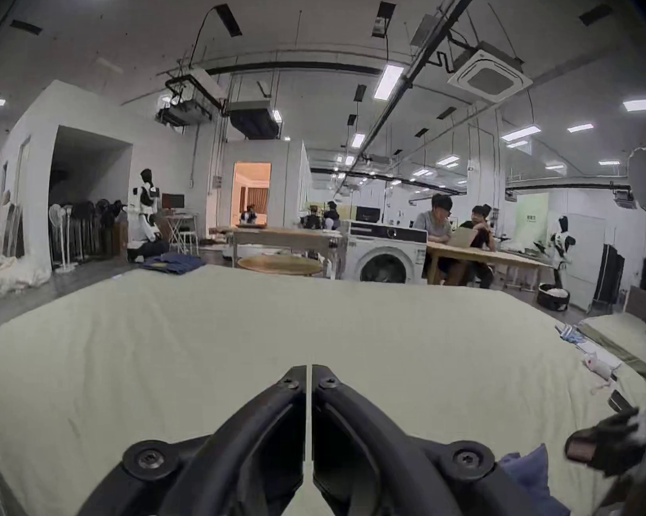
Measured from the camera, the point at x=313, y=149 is 801 cm away.
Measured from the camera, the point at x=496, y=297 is 96 cm away.
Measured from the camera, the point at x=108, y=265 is 251 cm away.
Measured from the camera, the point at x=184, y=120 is 441 cm away.
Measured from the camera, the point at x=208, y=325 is 47 cm away.
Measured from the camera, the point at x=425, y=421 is 26 cm away.
